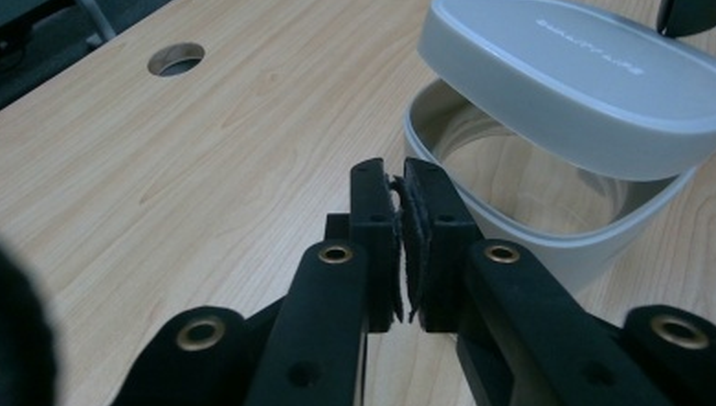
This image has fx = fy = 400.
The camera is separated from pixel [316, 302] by 62mm.
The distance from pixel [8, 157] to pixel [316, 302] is 342mm.
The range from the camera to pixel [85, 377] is 192mm.
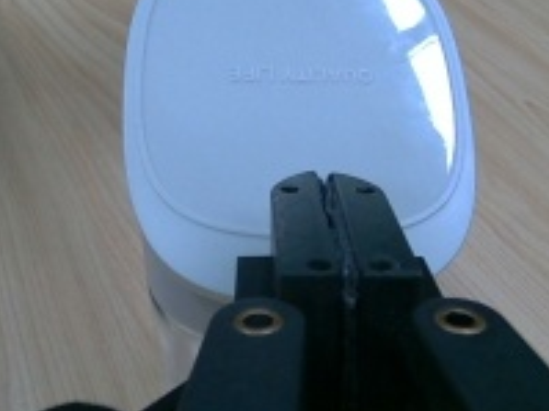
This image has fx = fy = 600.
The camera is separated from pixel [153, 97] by 123mm.
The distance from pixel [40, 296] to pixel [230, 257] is 150mm.
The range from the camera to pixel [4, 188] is 268mm.
